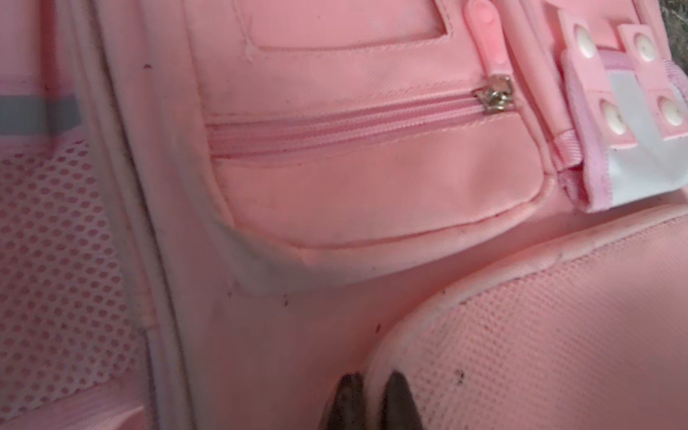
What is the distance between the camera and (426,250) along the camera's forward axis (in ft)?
0.353

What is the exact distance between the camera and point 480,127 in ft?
0.426

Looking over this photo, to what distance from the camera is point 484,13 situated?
13.7 cm

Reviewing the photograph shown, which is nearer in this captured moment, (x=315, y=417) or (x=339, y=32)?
(x=315, y=417)

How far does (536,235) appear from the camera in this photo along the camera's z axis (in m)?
0.131

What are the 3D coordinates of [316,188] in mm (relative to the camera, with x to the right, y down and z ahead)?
(-7, -7, 104)

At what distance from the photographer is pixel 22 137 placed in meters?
0.108

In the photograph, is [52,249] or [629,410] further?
[629,410]

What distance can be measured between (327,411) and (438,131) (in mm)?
81

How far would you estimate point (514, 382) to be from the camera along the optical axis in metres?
0.110

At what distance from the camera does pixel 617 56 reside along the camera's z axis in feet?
0.550

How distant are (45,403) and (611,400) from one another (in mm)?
163

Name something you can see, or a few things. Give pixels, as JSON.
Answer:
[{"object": "mesh-textured pocket", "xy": [582, 347]}]

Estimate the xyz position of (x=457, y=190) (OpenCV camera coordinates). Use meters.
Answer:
(0.034, -0.007, 0.117)

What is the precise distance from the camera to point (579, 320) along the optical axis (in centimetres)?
12.5

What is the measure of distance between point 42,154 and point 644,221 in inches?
8.20

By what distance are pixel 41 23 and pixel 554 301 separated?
16.5cm
